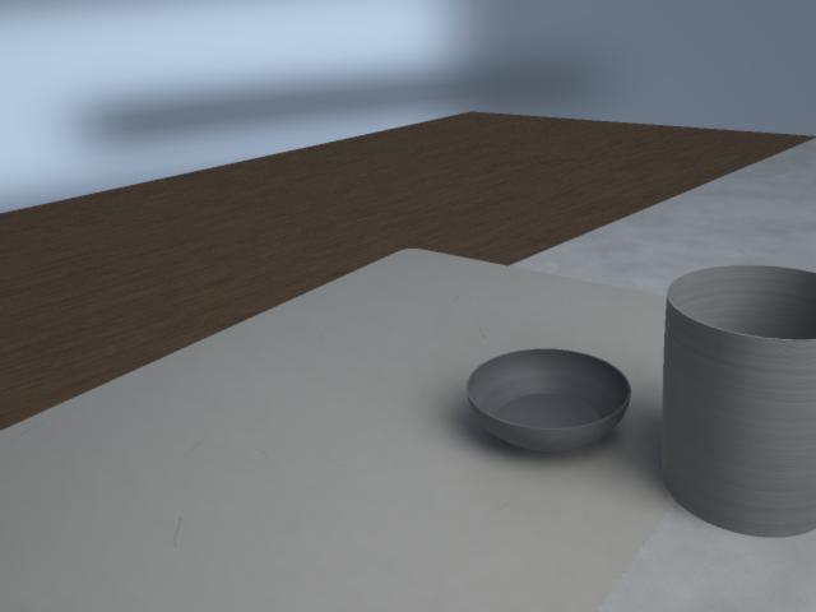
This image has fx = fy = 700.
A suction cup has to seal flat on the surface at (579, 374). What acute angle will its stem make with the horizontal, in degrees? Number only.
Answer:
31
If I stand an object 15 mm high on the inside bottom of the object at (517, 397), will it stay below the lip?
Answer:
Yes
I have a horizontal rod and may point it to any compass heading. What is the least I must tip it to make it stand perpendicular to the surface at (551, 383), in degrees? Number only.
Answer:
46
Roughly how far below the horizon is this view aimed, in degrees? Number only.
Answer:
23
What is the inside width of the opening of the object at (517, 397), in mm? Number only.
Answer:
89
